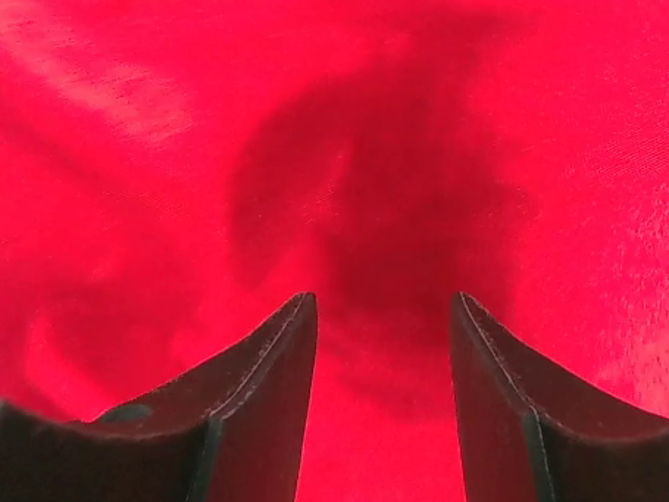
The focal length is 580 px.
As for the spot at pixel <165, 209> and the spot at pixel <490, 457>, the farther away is the spot at pixel <165, 209>.
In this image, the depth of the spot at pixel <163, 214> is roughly 15 cm.
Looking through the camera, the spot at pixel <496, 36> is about 12 cm away.
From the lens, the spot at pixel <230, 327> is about 17 cm away.
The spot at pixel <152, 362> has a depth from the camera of 18 cm.
